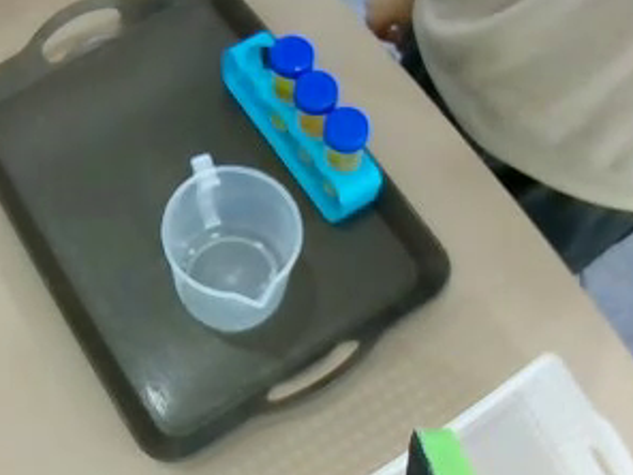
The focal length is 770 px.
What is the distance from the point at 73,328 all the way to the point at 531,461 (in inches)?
14.84

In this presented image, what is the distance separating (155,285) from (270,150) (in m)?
0.156

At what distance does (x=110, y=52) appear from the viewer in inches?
27.40

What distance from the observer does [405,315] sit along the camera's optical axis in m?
0.607

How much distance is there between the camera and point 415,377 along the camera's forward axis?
61.6cm

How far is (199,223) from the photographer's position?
589 mm

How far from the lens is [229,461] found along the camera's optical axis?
1.895 feet

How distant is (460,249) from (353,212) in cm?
9.8

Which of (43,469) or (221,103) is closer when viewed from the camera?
(43,469)

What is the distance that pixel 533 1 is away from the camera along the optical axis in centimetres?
62.0

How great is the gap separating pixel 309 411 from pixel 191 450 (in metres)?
0.100

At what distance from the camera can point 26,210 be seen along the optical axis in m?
0.629

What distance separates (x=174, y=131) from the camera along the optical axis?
26.42 inches

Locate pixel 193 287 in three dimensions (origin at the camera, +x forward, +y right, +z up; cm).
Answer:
(52.4, -8.3, -3.4)

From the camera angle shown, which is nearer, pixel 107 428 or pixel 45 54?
pixel 107 428

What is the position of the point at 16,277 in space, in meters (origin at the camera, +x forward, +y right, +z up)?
(0.613, -0.249, -0.033)

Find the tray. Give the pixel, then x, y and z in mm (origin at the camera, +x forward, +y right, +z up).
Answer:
(78,155), at (654, -207, 73)

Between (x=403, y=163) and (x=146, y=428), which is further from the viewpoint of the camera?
(x=403, y=163)
